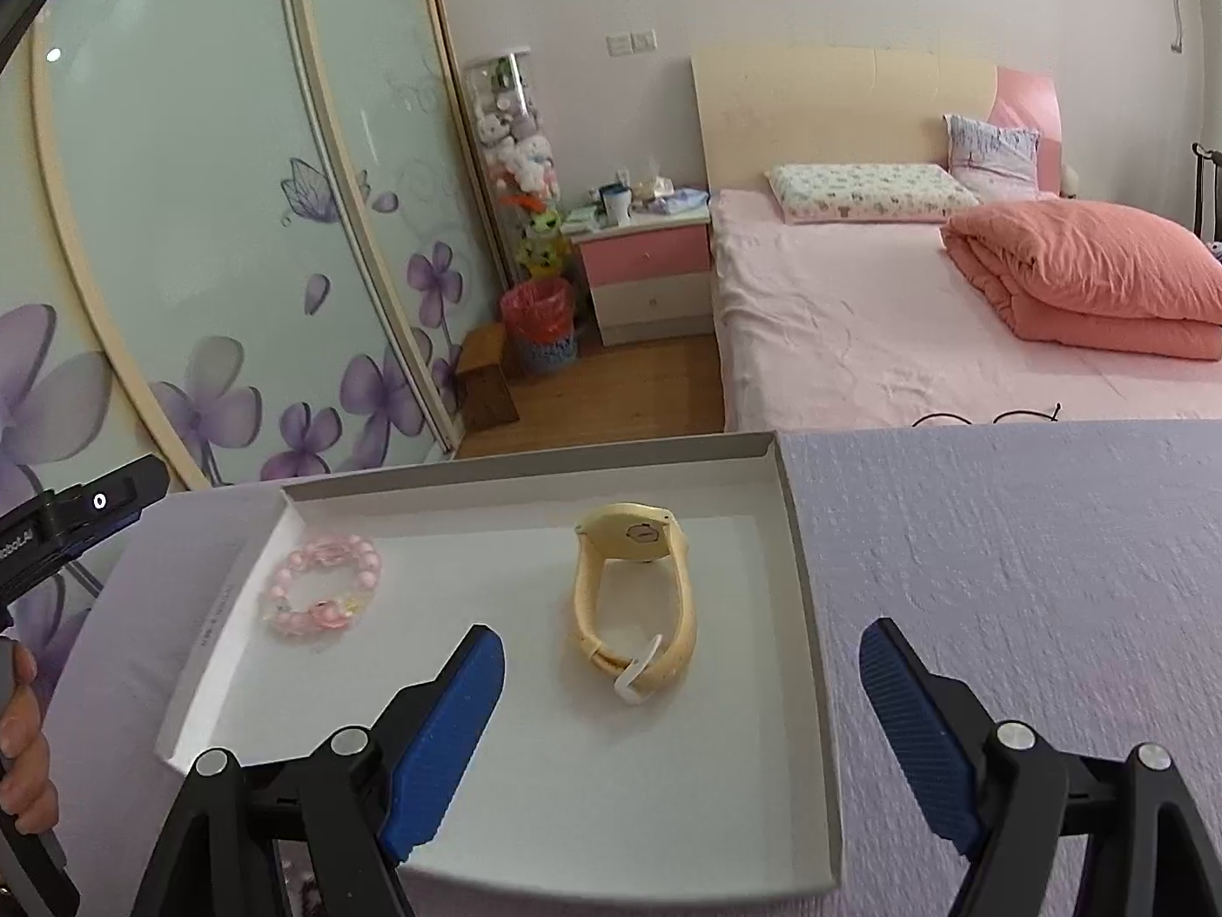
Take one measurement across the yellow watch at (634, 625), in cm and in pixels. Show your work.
Actual size ≈ 8.0 cm
Edges: (621, 503), (643, 698)
Size in the image = √((643 − 621)² + (698 − 503)²) = 196 px
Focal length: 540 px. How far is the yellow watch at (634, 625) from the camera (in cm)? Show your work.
Distance = focal length × actual size ÷ size in the image = 540 × 8.0 ÷ 196 = 22.0 cm
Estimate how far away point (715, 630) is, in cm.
22.2
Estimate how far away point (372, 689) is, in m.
0.215
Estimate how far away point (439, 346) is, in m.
1.555
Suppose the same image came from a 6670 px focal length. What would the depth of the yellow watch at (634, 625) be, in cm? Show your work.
Distance = focal length × actual size ÷ size in the image = 6670 × 8.0 ÷ 196 = 272.2 cm
